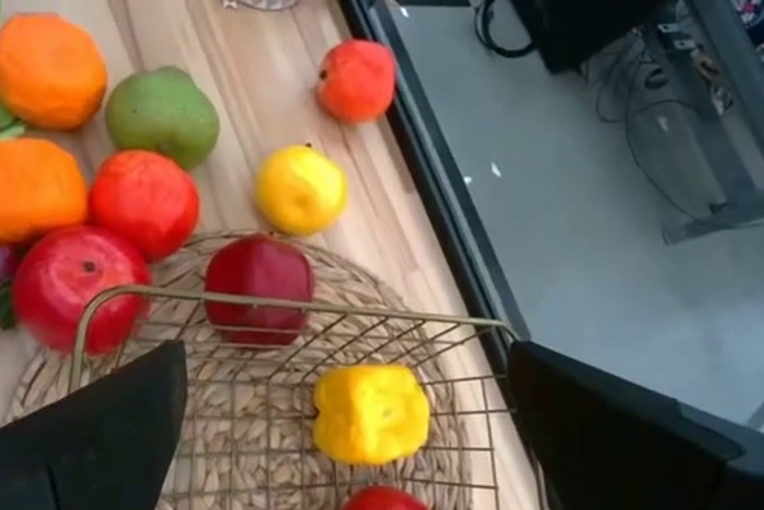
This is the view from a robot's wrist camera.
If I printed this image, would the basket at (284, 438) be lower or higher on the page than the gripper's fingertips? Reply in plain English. The basket at (284, 438) is lower in the image.
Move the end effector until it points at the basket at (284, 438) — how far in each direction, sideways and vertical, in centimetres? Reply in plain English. The offset is 3.1 cm left and 19.4 cm down.
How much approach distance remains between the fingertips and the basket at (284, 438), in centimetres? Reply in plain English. Estimated 21.3 cm.
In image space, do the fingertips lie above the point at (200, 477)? Yes.
